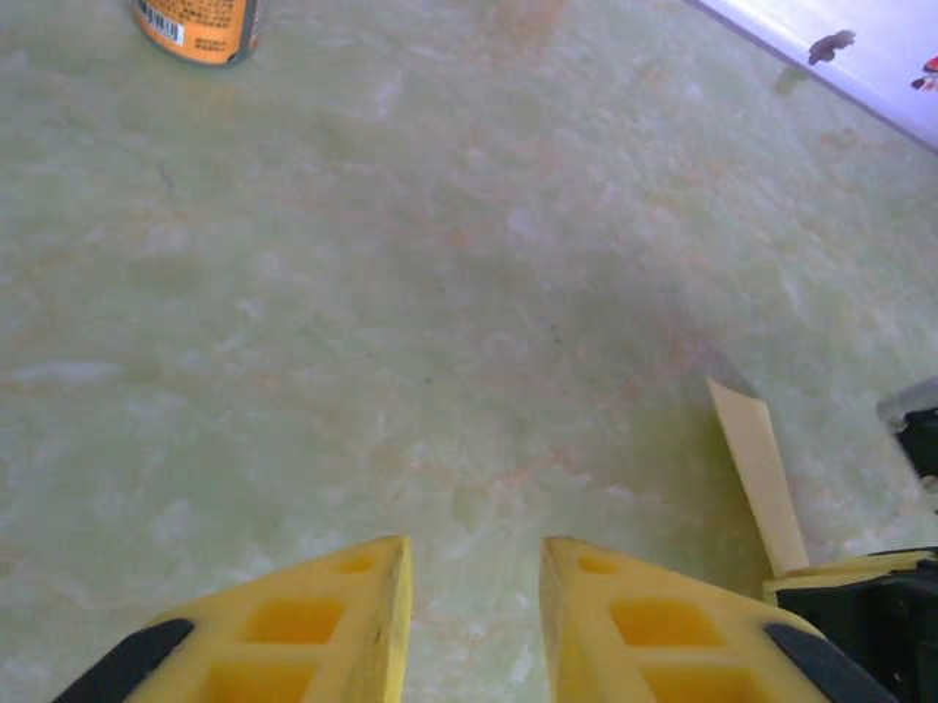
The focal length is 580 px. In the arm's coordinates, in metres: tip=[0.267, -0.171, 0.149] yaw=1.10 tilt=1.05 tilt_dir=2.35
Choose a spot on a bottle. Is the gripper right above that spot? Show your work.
Bottle: pixel (210, 32)
Spot straight below the gripper: (294, 582)
Gap right in the image ≈ -0.074 m
Gap up in the image ≈ 0.213 m
Image right, in the arm's axes = (cos(yaw), sin(yaw)) = (cos(1.10), sin(1.10)) = (0.454, 0.891)
Image up, in the arm's axes = (-sin(yaw), cos(yaw)) = (-0.891, 0.454)
Move = gap right · image right + gap up · image up = -0.074 · (0.454, 0.891) + 0.213 · (-0.891, 0.454) = (-0.223, 0.031) m
Target = tip + move = (0.267, -0.171) + (-0.223, 0.031) = (0.044, -0.140) m
Length of the move = √((-0.223)² + 0.031²) = 0.225 m
Lined up (within 0.02 m)? 0.225 ≥ 0.02, so no
